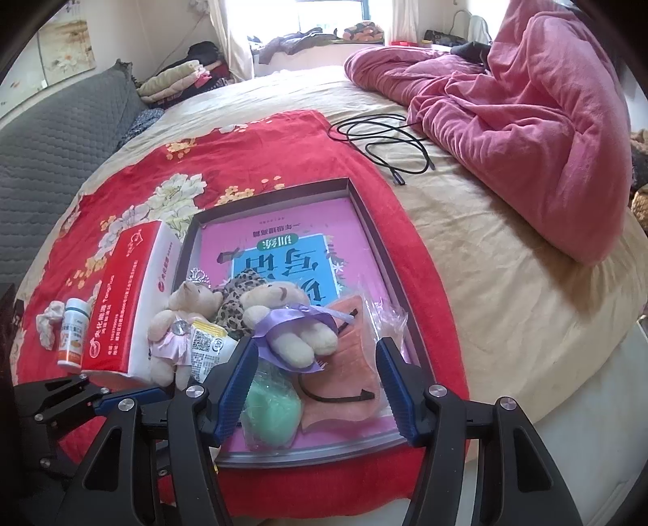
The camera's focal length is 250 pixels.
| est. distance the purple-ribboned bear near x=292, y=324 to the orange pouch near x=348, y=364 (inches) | 1.8 |
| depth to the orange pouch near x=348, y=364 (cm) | 15.8 |
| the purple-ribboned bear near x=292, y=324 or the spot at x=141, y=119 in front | purple-ribboned bear near x=292, y=324 |
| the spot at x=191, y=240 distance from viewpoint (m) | 0.296 |
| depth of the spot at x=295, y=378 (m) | 0.171 |
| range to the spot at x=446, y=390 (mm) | 74 |
